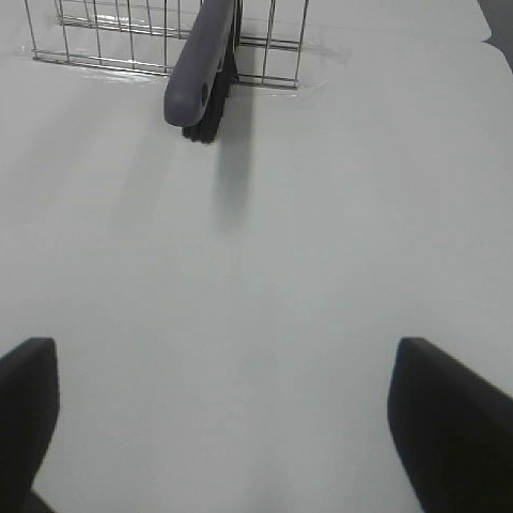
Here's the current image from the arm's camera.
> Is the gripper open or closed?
The gripper is open, with its two dark fingers far apart.
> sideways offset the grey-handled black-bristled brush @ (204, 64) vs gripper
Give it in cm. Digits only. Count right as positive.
-0.9
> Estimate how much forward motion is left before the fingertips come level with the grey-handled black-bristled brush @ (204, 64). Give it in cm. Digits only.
29.5
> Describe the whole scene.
A camera looks over a mostly empty, pale, smooth surface, with the gripper's dark fingers at the lower left and lower right. At the top, a dark grey-handled brush with black bristles sits at a metal wire rack or basket. Some clear, shiny plastic-like material is visible around the wires.
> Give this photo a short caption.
Brush by a wire rack
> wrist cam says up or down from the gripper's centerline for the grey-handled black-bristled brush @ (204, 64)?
up
